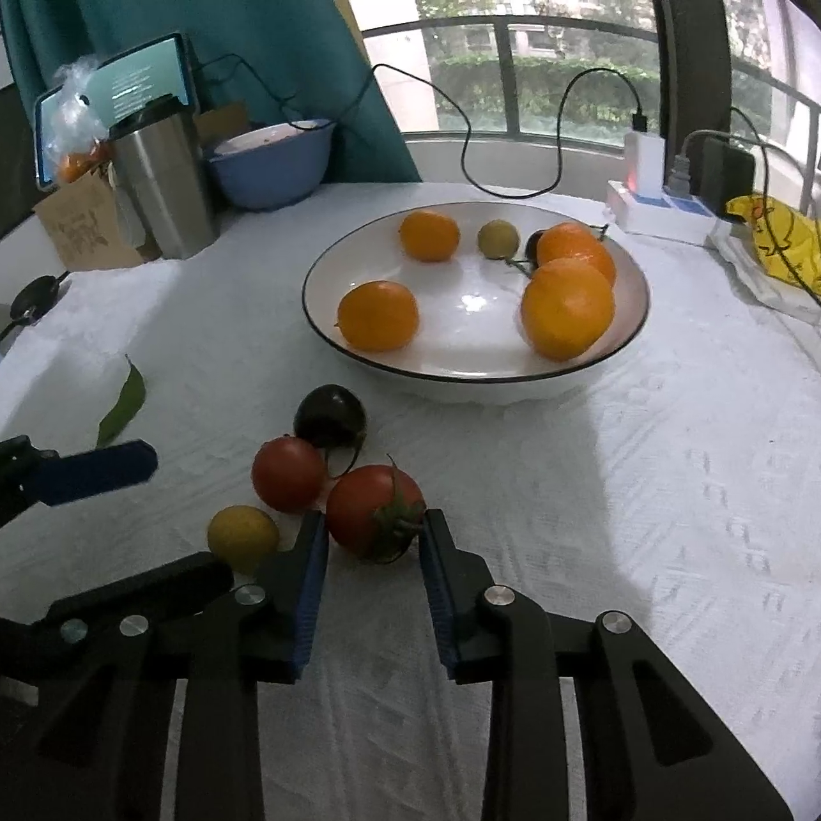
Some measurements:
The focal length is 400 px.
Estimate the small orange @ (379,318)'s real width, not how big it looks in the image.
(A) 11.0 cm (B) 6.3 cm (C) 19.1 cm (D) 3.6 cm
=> D
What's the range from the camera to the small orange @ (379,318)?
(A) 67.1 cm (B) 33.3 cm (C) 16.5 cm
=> C
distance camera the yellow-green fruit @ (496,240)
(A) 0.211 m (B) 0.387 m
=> A
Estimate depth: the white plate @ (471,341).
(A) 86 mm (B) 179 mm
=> B
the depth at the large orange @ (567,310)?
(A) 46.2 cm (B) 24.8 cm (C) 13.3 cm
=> C
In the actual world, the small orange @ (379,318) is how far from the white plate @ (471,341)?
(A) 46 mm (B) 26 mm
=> A
